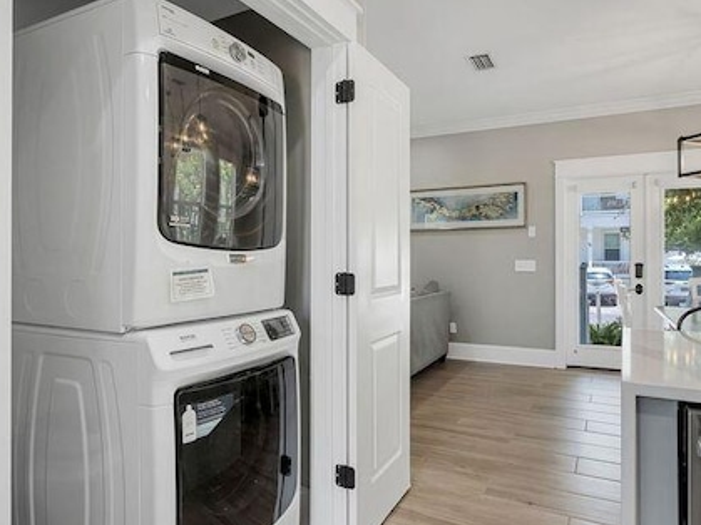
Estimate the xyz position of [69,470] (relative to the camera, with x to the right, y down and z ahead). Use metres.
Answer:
(-0.76, 0.57, 1.36)

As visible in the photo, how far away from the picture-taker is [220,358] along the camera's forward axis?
4.62ft

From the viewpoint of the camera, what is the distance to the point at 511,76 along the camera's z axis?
4.05 metres

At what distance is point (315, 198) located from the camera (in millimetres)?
1900

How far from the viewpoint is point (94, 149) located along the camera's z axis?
1316 mm

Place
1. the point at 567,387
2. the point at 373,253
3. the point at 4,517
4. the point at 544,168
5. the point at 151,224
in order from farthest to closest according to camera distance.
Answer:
the point at 544,168, the point at 567,387, the point at 373,253, the point at 151,224, the point at 4,517

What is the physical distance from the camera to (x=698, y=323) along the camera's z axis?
2885 mm

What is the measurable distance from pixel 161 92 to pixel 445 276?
14.9ft

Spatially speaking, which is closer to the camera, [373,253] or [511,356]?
[373,253]

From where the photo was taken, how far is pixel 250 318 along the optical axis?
160 cm

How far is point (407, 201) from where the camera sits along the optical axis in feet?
7.75

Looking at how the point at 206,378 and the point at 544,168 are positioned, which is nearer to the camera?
the point at 206,378

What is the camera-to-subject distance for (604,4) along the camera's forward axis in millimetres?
2897

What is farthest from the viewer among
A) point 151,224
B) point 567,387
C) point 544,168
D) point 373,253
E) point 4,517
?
point 544,168

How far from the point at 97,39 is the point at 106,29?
38 millimetres

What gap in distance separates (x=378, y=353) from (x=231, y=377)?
759 millimetres

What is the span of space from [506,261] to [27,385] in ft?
15.1

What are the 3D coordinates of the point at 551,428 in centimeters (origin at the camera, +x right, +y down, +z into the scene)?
(133, 110, 318)

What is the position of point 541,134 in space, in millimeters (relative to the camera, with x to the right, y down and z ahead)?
(2008, -1343, 5032)

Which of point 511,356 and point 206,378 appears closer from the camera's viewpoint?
point 206,378

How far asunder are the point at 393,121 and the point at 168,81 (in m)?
1.14

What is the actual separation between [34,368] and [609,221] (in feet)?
16.1

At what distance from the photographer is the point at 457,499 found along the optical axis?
90.0 inches
